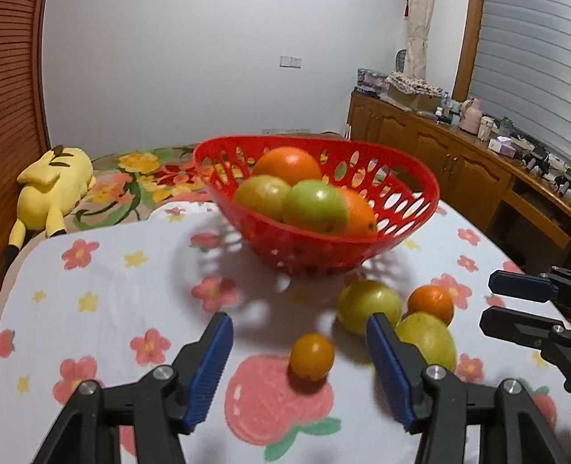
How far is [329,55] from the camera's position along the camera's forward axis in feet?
6.225

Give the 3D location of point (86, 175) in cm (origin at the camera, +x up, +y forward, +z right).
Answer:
(22.4, 83.2, -75.5)

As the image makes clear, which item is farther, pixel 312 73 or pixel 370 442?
pixel 312 73

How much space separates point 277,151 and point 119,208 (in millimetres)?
767

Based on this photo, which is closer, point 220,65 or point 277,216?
point 277,216

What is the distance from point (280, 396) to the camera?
0.173m

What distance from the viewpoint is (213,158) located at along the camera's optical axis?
28.8 cm

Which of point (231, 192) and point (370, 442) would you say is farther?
point (231, 192)

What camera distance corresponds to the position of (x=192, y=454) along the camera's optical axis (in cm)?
12.8

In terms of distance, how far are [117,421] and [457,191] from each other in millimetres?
1701

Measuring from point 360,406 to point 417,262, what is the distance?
0.666 ft

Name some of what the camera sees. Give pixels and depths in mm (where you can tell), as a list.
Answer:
- flowered cover [142,173]: 1049 mm
- curtain [418,6]
- yellow plush toy [50,182]
- grey shutter [560,78]

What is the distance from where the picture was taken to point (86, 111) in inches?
58.28

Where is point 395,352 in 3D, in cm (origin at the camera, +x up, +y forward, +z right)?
(-4.2, 8.3, 3.8)

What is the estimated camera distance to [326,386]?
182 mm

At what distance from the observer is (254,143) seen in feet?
1.126

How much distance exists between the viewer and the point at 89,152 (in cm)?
166.3

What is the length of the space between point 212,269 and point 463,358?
264 mm
